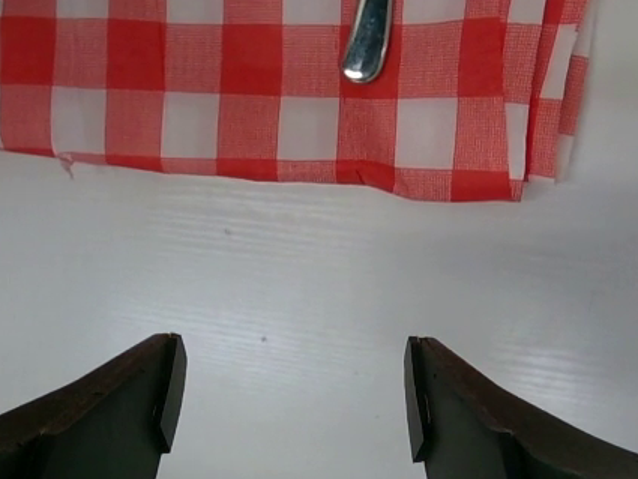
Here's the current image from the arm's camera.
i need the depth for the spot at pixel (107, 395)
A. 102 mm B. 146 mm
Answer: A
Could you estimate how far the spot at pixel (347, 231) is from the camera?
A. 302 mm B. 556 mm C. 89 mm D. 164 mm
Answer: A
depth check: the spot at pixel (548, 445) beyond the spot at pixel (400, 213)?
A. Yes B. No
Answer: B
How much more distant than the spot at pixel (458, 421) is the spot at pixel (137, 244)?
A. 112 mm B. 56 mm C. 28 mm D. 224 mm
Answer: D
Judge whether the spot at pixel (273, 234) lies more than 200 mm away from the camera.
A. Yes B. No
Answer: A
